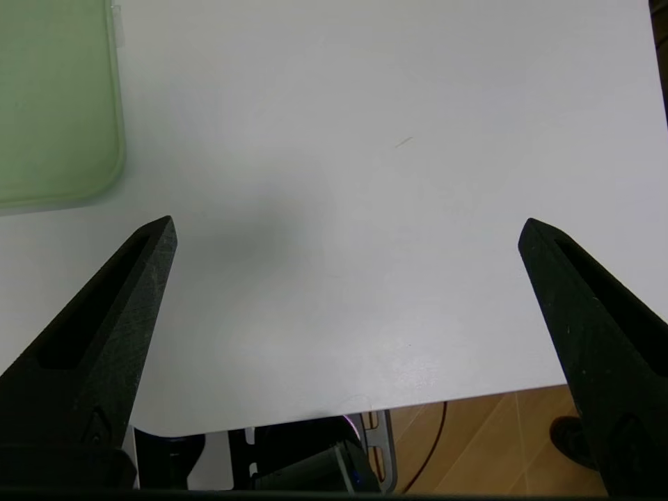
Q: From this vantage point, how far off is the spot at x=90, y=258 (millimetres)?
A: around 303 mm
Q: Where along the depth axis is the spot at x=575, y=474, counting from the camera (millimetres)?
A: around 1292 mm
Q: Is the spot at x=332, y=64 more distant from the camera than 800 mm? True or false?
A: false
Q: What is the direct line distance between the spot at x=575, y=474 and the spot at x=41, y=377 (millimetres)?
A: around 1542 mm
